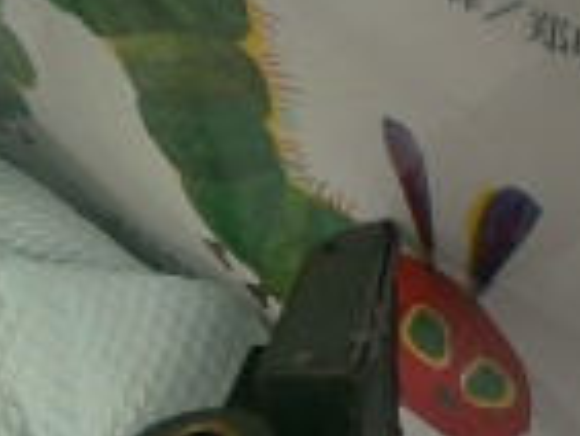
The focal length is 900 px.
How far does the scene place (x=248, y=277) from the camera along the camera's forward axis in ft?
0.459

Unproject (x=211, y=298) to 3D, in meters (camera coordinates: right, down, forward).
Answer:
(-0.013, 0.014, 0.160)

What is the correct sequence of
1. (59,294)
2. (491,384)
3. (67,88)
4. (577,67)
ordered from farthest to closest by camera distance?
(59,294) → (67,88) → (491,384) → (577,67)

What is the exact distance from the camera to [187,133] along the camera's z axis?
0.109 meters

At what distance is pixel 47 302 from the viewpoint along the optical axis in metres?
0.183

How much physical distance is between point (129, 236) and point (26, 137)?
28 millimetres

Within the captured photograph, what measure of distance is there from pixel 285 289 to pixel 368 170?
0.155ft

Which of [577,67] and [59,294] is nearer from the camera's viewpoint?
[577,67]

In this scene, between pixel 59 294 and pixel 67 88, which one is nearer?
pixel 67 88

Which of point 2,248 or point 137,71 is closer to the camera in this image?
point 137,71

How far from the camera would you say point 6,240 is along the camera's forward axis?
0.191 meters

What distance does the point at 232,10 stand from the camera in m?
0.083

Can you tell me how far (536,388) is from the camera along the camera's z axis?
89 millimetres

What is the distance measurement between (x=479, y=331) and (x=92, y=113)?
7.4 cm

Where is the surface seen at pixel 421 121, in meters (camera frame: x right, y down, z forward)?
(0.011, -0.008, 0.073)

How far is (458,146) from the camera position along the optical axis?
7.2cm

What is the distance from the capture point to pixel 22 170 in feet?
0.690

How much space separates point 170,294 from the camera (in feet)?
0.548

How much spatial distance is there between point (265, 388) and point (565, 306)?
0.027 meters

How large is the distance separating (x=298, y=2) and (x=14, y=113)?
0.391ft

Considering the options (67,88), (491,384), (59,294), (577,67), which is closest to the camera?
(577,67)

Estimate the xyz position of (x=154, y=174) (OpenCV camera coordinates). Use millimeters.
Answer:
(-19, -6, 137)
